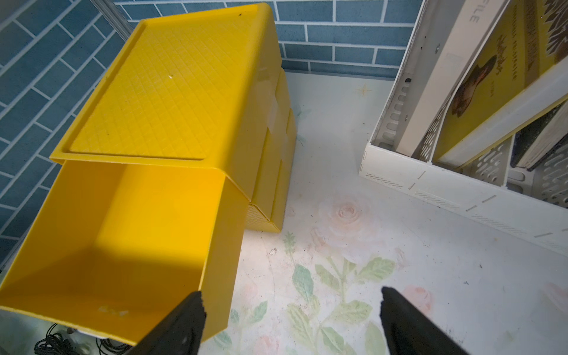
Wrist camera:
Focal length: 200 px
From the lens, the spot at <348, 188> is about 362 millimetres away.
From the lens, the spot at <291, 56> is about 511 millimetres away.
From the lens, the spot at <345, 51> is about 462 millimetres away.
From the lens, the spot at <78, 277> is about 206 millimetres away.
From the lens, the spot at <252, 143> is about 205 millimetres away.
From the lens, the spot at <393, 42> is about 412 millimetres away.
